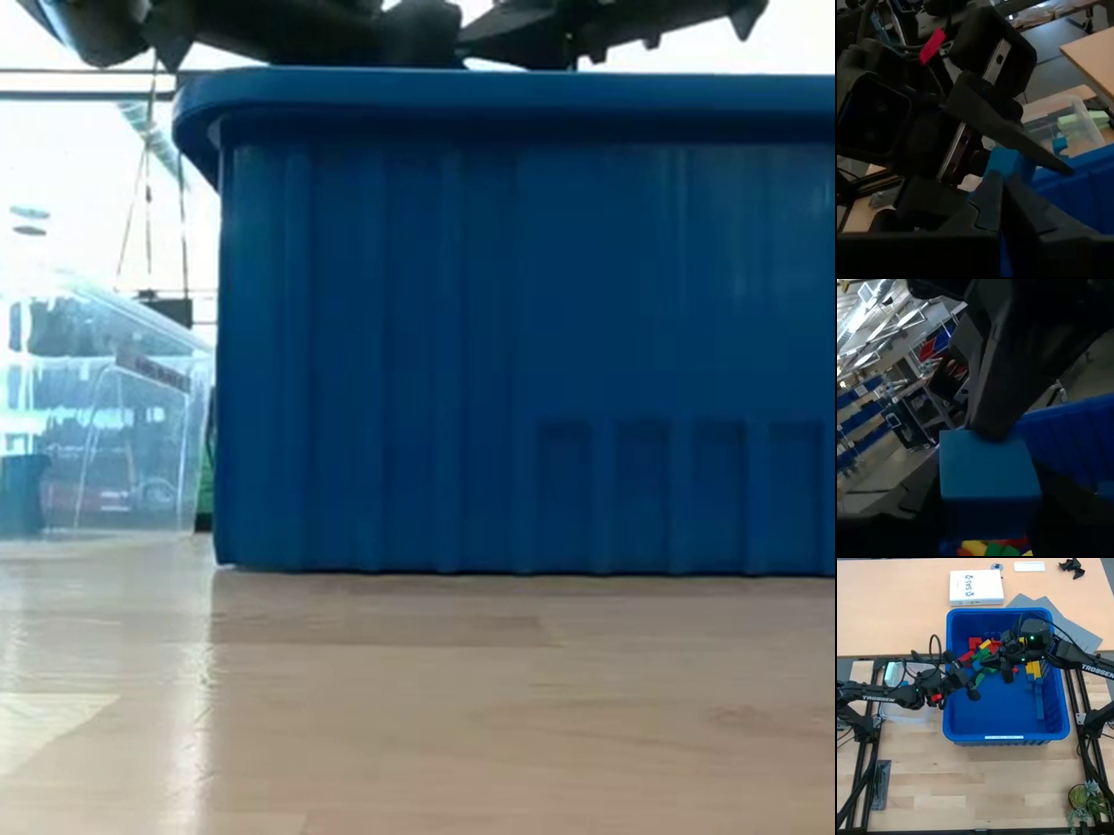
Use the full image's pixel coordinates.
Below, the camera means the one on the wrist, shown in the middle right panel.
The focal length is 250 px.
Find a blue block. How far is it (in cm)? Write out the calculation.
Location: (986, 467)
Edge pixels: (940, 485), (1039, 483)
Span in pixels = sqrt((1039 - 940)**2 + (485 - 483)**2) = 99 px
True span ~ 3.1 cm
Depth = focal length * true span / span in pixels = 250 * 3.1 / 99 = 7.8 cm
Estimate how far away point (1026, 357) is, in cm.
10.2
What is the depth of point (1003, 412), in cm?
9.2
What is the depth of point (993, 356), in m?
0.096
